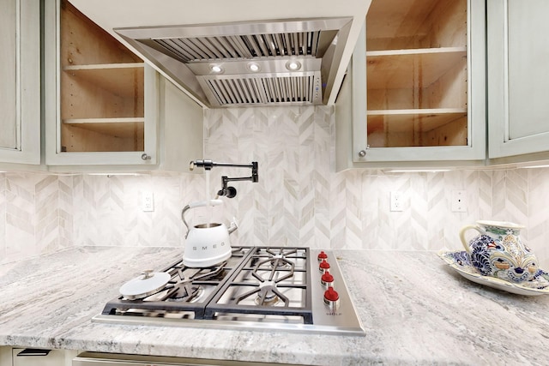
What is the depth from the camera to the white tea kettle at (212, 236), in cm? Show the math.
Edge pixels: (209, 200), (209, 267)
Physical size across the view ≈ 26.3 cm
Size in the image = 267 - 200 = 67 px
Focal length ≈ 230 px
Distance from the camera = focal length * physical size / size in the image = 230 * 26.3 / 67 = 90.3 cm
